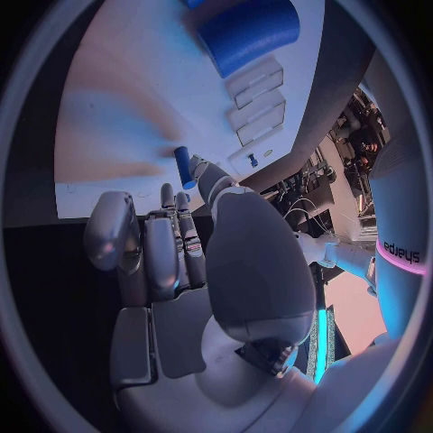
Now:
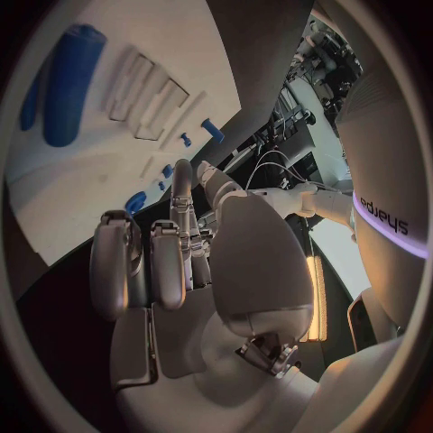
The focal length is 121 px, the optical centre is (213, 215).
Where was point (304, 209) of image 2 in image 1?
[326, 259]
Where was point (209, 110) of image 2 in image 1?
[275, 143]
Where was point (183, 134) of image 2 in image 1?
[251, 155]
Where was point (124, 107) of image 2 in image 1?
[247, 98]
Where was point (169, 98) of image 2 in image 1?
[272, 116]
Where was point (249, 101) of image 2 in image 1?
[297, 147]
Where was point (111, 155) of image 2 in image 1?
[197, 135]
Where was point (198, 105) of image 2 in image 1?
[273, 134]
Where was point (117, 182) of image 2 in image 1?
hidden
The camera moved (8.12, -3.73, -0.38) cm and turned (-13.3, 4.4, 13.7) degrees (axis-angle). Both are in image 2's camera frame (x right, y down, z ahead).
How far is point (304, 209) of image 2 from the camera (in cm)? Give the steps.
In image 1: (326, 259)
Lens distortion: too large to triangulate
Depth by eye ≈ 43.2 cm
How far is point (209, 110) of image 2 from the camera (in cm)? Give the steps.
In image 1: (275, 143)
Lens distortion: too large to triangulate
Depth by eye ≈ 18.8 cm
